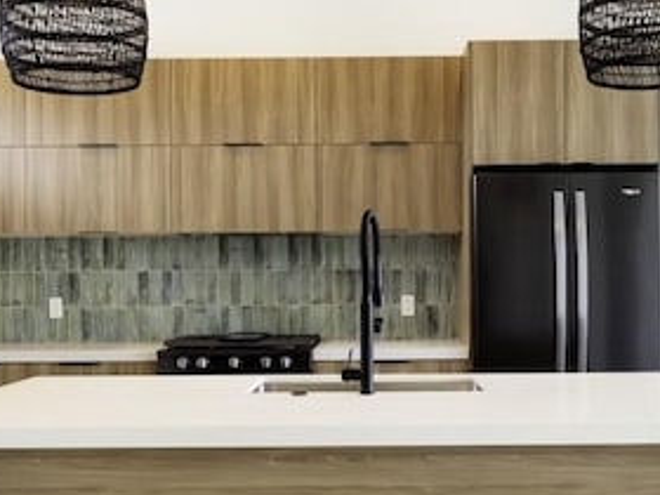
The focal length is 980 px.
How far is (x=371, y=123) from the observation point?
194 inches

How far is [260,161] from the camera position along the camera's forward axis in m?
4.94

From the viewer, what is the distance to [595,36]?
290 centimetres

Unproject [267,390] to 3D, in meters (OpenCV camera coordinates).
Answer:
(-0.19, 0.44, 2.99)

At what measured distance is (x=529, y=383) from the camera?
294 cm

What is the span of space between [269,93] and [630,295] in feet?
6.57

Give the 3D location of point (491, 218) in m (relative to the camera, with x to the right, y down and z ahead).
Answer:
(0.75, -0.13, 4.54)

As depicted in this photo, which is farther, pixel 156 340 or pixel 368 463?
pixel 156 340

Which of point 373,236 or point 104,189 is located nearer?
point 373,236

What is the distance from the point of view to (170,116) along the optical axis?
497cm

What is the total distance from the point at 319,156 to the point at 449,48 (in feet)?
3.12

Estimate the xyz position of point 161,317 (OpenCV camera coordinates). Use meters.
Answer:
(-0.91, 0.38, 5.33)

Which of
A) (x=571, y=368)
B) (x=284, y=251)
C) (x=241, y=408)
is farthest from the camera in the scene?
(x=284, y=251)

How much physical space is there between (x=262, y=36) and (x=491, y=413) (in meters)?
3.48

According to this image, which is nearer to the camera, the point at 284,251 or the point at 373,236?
the point at 373,236

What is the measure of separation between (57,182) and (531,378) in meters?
2.86

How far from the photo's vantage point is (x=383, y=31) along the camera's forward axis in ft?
17.3

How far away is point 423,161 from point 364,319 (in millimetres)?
2248

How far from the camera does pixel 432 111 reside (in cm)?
491

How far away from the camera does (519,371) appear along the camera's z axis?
4.47m

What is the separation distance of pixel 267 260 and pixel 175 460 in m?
2.93

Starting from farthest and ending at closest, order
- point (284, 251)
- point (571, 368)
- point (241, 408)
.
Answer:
point (284, 251) → point (571, 368) → point (241, 408)

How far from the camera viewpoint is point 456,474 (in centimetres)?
241
